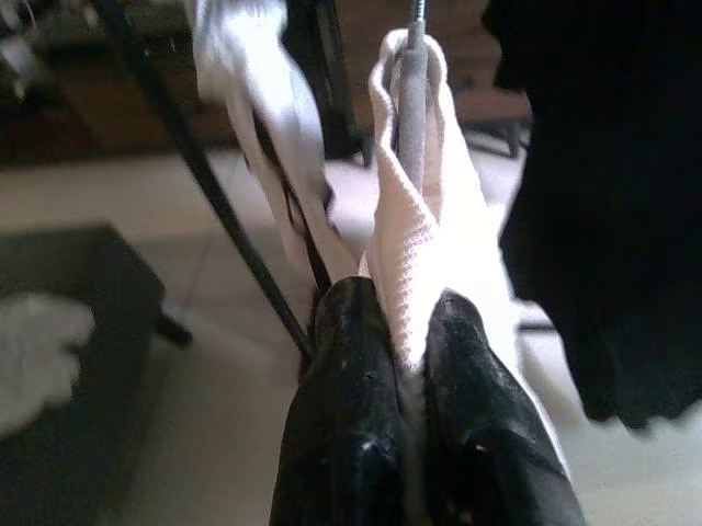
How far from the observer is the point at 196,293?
0.866m

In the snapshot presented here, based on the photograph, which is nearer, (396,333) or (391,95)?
(396,333)

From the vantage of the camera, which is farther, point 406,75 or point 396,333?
point 406,75

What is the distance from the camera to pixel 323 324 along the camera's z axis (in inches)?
2.91

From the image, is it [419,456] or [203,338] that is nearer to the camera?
[419,456]

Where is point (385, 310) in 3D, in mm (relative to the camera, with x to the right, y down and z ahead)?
(6, 8, 72)

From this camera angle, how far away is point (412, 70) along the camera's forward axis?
110 millimetres

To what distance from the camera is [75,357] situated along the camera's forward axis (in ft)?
1.595

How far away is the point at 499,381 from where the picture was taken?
2.36 inches

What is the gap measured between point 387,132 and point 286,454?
0.075 meters

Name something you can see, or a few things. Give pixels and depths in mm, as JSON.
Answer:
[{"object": "white garment", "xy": [422, 236], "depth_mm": 73}]

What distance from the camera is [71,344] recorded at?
18.95 inches

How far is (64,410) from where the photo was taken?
1.554ft

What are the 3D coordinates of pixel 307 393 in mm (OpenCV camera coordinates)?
(-6, 19, 64)

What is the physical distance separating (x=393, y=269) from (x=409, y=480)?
0.032 metres

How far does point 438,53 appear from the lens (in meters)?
0.115

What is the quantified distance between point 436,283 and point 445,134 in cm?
5.2
